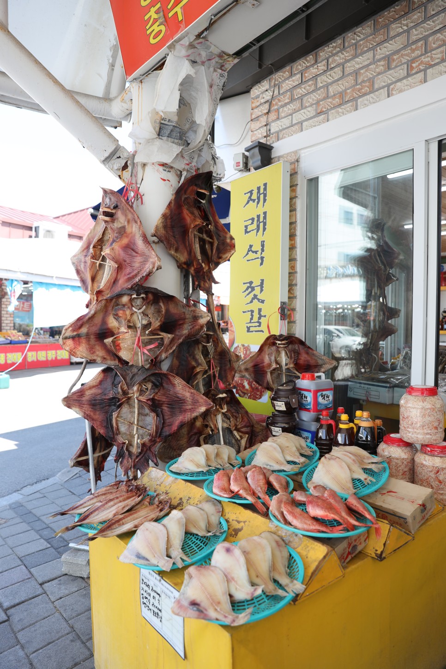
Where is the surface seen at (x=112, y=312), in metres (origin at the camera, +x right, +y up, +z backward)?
(-0.64, 0.13, -2.33)

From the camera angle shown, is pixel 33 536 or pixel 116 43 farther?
pixel 116 43

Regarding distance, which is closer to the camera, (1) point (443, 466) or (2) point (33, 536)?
(1) point (443, 466)

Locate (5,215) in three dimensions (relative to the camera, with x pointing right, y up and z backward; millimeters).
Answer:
(-8661, 4721, -16109)

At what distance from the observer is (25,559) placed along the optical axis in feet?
10.2

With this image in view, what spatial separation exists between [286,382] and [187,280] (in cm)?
108

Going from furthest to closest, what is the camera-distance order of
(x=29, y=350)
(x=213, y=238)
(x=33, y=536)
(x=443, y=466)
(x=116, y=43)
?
1. (x=29, y=350)
2. (x=116, y=43)
3. (x=33, y=536)
4. (x=213, y=238)
5. (x=443, y=466)

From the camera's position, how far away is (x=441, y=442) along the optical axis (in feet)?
7.08

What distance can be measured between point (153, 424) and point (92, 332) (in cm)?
64

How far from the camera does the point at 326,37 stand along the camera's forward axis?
11.6 feet

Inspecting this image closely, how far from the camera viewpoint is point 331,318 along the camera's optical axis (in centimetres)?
379

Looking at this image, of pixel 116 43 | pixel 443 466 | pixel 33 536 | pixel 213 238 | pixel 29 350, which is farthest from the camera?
pixel 29 350

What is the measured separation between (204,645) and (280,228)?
333 cm

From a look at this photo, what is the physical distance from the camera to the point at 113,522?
5.41ft

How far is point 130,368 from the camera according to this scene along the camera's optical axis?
2.38 meters

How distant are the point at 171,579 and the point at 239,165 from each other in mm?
3942

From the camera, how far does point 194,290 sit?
2930mm

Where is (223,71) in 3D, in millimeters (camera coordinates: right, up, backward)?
(2, 1715, -2639)

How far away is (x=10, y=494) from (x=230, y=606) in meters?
4.13

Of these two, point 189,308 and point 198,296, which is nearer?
point 189,308

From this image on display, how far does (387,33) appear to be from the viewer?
316cm

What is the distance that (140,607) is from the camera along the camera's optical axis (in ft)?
5.22

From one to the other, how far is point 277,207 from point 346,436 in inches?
94.2
